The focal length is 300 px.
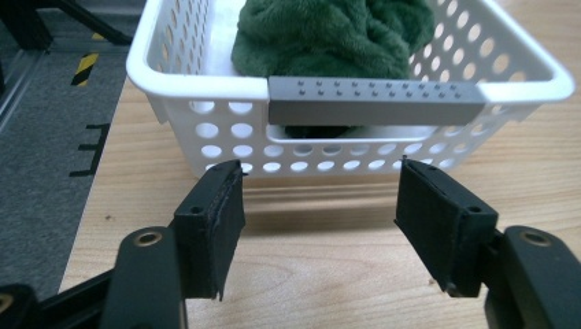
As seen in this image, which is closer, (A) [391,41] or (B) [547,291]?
(B) [547,291]

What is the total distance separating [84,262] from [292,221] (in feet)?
0.331

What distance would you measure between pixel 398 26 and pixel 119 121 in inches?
7.05

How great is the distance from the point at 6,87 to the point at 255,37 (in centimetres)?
125.5

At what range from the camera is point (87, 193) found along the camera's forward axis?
804 millimetres

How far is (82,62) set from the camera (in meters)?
1.108

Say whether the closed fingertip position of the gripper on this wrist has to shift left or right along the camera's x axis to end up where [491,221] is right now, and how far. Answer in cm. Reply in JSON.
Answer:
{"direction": "right", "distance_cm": 3.8}

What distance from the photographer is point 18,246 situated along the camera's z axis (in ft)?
2.335

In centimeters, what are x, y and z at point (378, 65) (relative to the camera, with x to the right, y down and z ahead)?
(4.7, -5.3, 15.7)

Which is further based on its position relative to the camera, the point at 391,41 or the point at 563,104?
the point at 563,104

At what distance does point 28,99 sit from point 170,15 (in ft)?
3.855

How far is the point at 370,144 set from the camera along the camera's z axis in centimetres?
14.5

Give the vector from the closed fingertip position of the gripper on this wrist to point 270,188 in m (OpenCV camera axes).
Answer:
(-0.021, 0.006, 0.056)

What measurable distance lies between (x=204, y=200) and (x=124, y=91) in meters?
0.167

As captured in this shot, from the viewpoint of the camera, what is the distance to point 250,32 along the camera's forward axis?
183mm

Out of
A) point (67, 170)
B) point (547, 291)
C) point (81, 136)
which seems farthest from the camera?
point (81, 136)

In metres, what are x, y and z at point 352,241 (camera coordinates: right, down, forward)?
(0.032, 0.040, 0.155)

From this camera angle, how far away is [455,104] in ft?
0.363

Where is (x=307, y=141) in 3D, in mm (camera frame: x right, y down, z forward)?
(8, -11, 138)

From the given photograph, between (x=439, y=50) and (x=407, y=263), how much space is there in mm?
138

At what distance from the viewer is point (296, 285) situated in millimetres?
140

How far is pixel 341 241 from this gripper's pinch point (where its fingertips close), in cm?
5.5

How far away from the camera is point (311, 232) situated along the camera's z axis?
0.514 ft

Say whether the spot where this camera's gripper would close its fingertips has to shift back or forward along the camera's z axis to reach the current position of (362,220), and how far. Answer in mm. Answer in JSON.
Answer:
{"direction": "forward", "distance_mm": 49}

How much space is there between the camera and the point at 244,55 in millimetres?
192

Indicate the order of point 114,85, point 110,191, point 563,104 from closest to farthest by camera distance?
1. point 110,191
2. point 563,104
3. point 114,85

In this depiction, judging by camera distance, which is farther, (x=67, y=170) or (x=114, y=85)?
(x=114, y=85)
